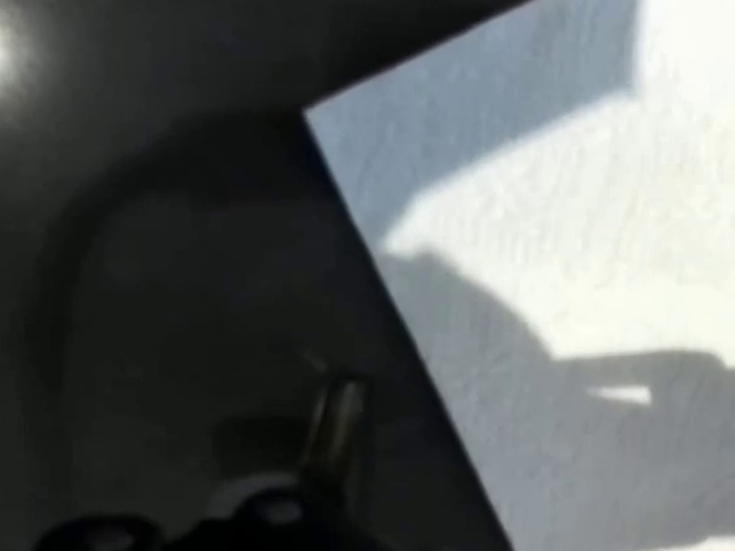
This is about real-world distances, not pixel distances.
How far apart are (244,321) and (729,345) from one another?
83 mm

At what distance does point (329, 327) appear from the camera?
0.517 feet

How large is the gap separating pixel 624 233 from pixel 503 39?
37mm

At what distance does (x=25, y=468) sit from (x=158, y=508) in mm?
22

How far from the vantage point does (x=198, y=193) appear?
0.501 ft

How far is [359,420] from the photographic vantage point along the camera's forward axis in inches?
5.52

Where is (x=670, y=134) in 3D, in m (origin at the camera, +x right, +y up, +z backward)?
(0.050, 0.023, -0.154)

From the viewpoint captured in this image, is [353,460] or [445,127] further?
[445,127]

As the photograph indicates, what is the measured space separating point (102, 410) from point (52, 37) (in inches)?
2.27

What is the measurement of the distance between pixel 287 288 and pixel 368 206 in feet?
0.06

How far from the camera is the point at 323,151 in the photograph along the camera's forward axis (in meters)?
0.15

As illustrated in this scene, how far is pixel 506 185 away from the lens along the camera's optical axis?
0.15m

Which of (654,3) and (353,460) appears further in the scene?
(654,3)

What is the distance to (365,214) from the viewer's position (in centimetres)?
15.4

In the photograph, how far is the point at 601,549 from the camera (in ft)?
0.54

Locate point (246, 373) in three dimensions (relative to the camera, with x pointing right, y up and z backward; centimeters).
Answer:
(-1.9, -1.6, -15.8)

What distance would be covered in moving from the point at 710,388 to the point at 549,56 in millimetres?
63

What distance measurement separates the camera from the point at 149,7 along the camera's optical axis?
5.82 inches

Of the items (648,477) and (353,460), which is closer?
(353,460)

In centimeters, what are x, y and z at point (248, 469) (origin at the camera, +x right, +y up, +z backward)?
(-2.0, -3.3, -16.1)

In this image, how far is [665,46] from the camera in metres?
0.15
